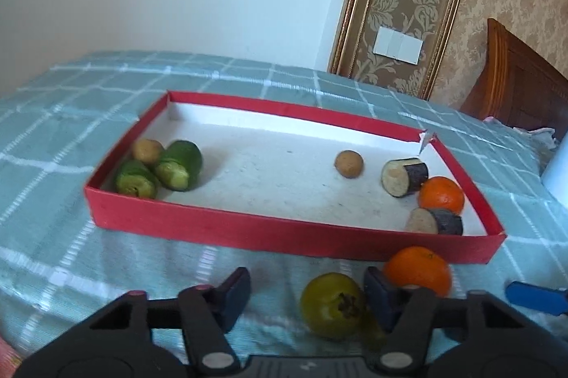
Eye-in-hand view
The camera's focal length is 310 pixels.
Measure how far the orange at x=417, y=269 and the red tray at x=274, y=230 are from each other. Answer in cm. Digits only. 9
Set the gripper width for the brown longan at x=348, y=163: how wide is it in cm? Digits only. 3
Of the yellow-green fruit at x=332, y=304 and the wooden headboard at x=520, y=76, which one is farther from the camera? wooden headboard
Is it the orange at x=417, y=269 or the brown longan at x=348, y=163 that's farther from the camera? brown longan
